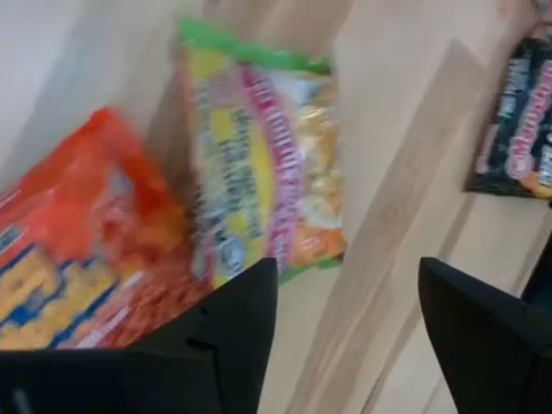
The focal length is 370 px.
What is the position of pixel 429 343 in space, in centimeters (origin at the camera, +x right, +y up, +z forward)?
(14.5, -12.9, 33.6)

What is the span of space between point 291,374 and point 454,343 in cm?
23.5

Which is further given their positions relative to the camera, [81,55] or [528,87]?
[528,87]

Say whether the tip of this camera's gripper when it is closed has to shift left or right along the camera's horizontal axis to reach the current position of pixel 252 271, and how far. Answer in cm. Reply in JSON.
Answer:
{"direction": "left", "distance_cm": 2.7}

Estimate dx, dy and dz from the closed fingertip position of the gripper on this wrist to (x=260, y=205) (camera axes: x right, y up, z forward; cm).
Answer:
(-2.9, 2.1, 9.1)

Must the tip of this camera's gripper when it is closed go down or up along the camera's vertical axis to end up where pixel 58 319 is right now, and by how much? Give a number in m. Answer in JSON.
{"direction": "down", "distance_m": 0.033}

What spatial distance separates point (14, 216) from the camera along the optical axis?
0.18 meters

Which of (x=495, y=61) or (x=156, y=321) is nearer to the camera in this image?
(x=156, y=321)

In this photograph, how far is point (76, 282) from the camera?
18.5 centimetres

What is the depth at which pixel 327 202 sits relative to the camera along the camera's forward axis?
0.23 metres

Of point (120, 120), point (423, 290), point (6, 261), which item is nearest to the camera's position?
point (423, 290)

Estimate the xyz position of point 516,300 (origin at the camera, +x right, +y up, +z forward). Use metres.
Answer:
(0.050, -0.019, 0.072)

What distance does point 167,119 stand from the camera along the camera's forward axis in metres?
0.23

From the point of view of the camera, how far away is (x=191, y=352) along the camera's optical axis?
0.191ft

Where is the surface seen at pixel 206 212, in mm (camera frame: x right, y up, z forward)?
(-34, -3, 187)

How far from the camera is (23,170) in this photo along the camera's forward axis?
0.21 meters

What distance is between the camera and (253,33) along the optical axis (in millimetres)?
233

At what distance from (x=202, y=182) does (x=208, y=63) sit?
0.06 metres

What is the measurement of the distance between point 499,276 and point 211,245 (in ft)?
1.02

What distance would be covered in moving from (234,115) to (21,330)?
141mm

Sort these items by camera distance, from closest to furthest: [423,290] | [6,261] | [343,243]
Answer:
1. [423,290]
2. [6,261]
3. [343,243]

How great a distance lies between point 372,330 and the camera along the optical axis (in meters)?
0.31

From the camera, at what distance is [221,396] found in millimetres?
63

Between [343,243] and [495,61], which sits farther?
[495,61]

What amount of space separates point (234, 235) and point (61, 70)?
12.5 centimetres

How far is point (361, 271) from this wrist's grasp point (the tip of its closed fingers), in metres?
0.20

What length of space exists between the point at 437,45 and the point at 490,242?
7.49 inches
